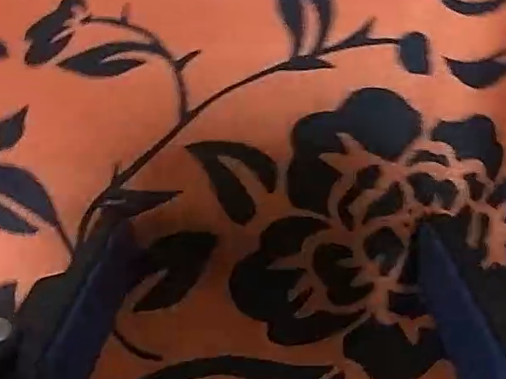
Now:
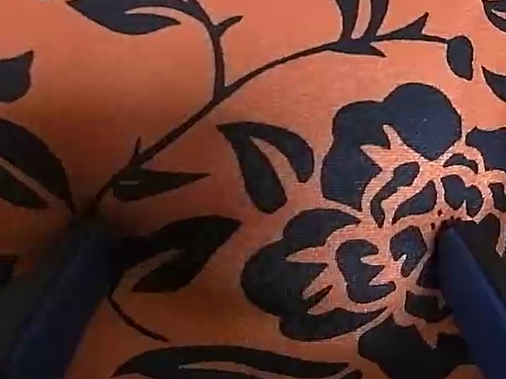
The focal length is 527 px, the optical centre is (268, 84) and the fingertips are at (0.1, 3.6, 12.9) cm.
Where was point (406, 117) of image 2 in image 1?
[361, 123]
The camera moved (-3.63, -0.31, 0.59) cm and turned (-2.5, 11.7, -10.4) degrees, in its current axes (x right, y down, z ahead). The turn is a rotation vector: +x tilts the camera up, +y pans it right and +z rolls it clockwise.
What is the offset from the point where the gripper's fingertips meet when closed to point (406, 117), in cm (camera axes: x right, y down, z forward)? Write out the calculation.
Same point in image 1: (361, 123)
Lens distortion: small
Corrected for the turn = (361, 123) rotated by (2.5, -11.7, 10.4) degrees = (247, 106)
Shift in x = 247 − 406 = -159 px
Pixels from centre = 247 − 268 = -21 px
Depth = (focal length × move right − pixels from centre × move ahead) ÷ shift = (527 × (-3.63) − (-21) × 0.59) ÷ (-159) = (-1913.01 − (-12.39)) ÷ (-159) = -1900.62 ÷ (-159) = 12.0 cm
Right of the camera = (x − centre x) × depth ÷ focal length = (406 − 268) × 12.0 ÷ 527 = 3.1 cm
Down from the camera = (y − centre y) × depth ÷ focal length = (117 − 84) × 12.0 ÷ 527 = 0.8 cm
Offset = (right, down, depth) − fingertips = (3.1, 0.8, 12.0) − (0.1, 3.6, 12.9) = (3.0, -2.8, -0.9) cm
Between the fingers? no
